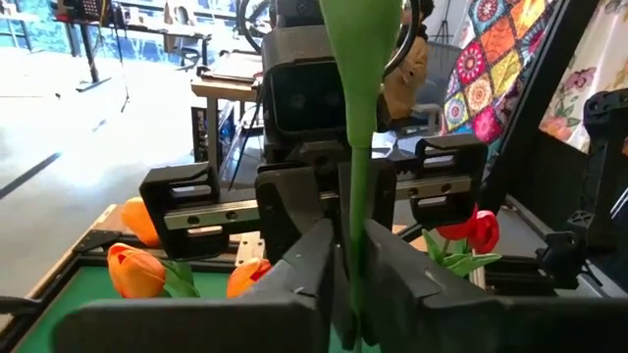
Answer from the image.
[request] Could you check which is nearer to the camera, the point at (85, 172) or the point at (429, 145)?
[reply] The point at (429, 145)
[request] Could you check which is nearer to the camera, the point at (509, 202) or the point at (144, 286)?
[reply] The point at (144, 286)
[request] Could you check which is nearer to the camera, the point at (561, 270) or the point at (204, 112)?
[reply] The point at (561, 270)
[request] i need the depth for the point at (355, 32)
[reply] 75 mm
